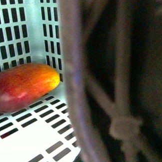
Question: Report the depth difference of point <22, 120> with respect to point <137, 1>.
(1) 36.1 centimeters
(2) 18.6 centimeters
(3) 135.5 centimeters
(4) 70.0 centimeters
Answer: 2

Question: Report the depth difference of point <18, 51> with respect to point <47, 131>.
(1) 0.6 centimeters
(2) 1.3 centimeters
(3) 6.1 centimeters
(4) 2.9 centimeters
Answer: 3

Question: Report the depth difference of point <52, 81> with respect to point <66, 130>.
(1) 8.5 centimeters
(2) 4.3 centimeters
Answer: 2

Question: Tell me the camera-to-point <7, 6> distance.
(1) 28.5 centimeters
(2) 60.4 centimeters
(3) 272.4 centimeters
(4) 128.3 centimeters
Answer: 1

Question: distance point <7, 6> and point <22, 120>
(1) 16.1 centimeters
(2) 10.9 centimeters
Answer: 1

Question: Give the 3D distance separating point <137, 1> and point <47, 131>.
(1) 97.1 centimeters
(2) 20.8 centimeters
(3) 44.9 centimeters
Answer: 2

